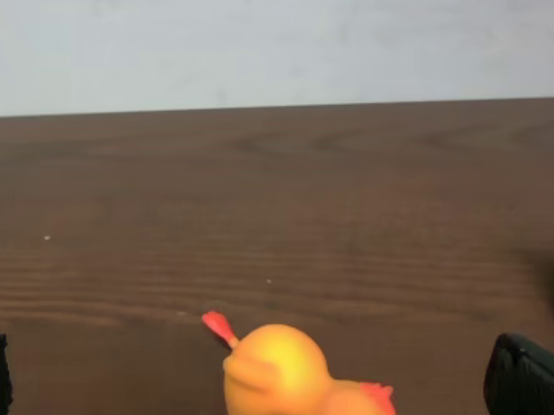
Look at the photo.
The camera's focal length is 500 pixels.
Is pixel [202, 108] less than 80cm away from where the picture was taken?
Yes
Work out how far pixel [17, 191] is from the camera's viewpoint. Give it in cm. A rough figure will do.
Somewhere near 46cm.
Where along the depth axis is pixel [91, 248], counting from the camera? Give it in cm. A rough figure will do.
Roughly 39cm from the viewpoint.
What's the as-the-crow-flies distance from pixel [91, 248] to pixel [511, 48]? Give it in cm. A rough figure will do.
I'd say 50cm.
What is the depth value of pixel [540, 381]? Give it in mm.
The camera is 85mm from pixel [540, 381].
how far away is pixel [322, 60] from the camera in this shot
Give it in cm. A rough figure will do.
57cm or so.
